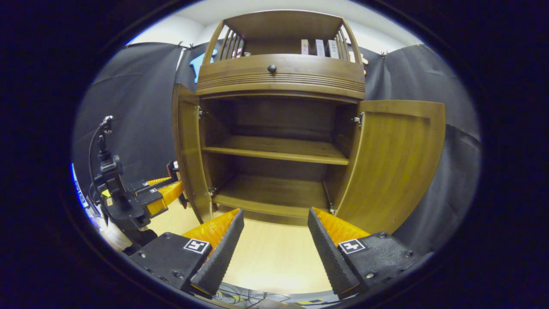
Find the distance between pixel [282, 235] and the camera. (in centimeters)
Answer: ~49.2 centimeters.
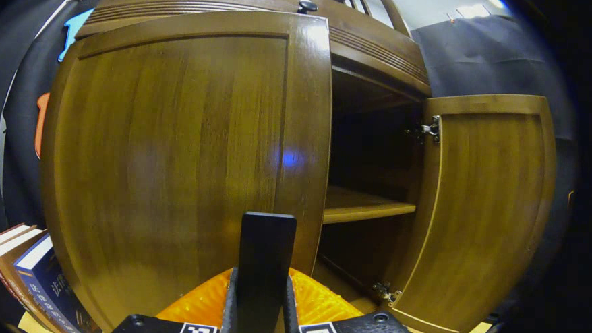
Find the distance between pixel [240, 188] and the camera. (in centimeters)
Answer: ~15.0 centimeters.
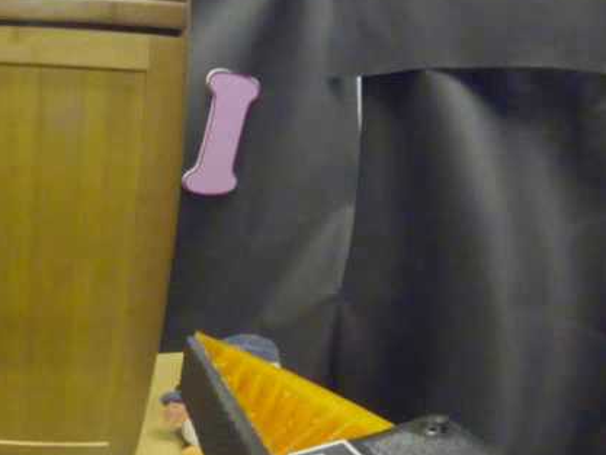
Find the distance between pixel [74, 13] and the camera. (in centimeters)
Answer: ~29.6 centimeters.
